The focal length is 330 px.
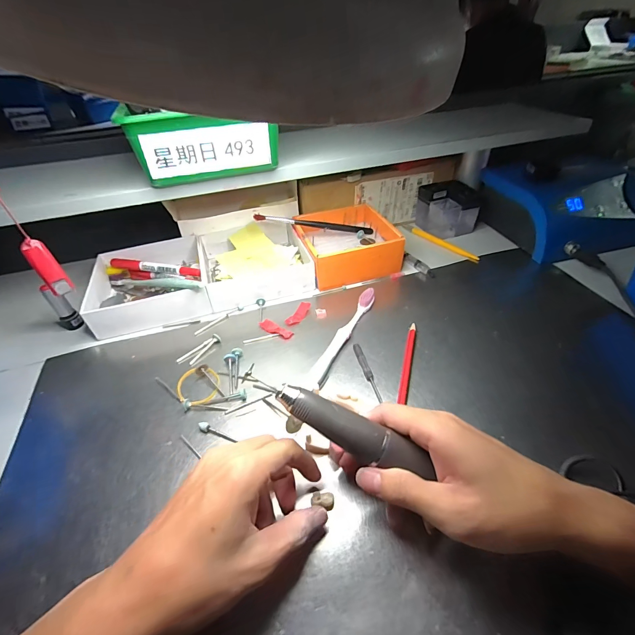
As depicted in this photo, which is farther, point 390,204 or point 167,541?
point 390,204

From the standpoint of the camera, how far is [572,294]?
412mm

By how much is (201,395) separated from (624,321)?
1.471 feet

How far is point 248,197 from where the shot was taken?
531 millimetres

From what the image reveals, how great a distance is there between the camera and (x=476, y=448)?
185 millimetres

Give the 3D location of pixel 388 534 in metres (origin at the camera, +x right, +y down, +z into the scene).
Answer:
(0.047, 0.144, 0.221)

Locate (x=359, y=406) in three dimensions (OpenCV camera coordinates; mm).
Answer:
(34, 72, 267)

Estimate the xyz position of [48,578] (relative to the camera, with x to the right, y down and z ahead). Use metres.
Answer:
(-0.174, 0.169, 0.215)

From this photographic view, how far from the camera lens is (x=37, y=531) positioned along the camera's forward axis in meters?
0.237

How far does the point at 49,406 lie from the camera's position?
31.5 centimetres

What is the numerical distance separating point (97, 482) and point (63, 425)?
0.075 m

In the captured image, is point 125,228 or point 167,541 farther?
point 125,228

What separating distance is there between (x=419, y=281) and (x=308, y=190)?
0.658 feet

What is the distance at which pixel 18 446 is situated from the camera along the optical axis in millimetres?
288

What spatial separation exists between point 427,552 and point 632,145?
2.238ft

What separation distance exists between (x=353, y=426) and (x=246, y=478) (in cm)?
7.0

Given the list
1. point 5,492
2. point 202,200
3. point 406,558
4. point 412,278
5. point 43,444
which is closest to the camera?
point 406,558

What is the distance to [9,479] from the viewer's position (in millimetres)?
266

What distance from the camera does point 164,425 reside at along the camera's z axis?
292 millimetres

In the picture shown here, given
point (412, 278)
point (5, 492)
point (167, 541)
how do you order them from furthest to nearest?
point (412, 278), point (5, 492), point (167, 541)

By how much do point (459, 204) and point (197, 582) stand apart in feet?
1.682

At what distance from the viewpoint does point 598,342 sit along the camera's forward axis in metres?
0.371

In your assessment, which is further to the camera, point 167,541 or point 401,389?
point 401,389
